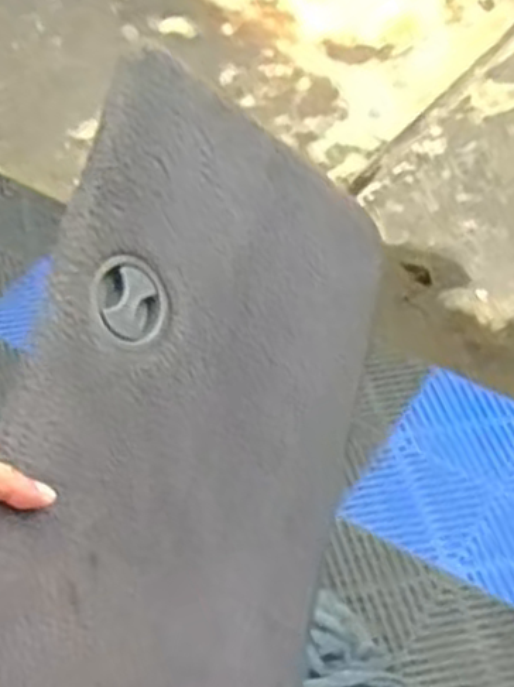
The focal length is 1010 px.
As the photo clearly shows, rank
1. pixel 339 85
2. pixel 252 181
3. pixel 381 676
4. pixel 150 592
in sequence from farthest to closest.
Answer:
pixel 339 85, pixel 381 676, pixel 252 181, pixel 150 592

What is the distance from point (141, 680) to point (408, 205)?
1692 millimetres

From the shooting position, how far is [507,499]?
66.77 inches

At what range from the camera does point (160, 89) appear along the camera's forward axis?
0.646 meters

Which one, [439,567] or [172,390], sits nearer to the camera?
[172,390]

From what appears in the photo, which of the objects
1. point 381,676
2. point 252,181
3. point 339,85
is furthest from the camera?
point 339,85

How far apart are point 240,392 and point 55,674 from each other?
0.724 ft

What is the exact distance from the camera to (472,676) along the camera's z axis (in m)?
1.480

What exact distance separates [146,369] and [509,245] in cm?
161.3

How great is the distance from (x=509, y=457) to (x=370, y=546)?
0.311 meters

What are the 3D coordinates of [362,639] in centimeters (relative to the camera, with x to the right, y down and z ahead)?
(15.1, 43.1, 147.7)

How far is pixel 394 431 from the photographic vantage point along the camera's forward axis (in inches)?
69.70

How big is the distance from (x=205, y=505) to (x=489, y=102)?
194.3 cm

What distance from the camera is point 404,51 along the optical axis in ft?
8.176

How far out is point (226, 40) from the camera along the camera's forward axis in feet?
8.162

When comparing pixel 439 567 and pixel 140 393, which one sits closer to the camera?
pixel 140 393

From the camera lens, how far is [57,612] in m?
0.552

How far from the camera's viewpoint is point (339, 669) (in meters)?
1.438

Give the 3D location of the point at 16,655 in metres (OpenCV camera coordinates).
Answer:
(-0.130, 0.169, 0.529)

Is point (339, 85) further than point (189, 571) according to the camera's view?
Yes

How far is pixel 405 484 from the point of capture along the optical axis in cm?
170.7

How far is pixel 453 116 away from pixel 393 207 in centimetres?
33.8

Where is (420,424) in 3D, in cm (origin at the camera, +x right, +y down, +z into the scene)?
(27.6, 14.2, 178.5)
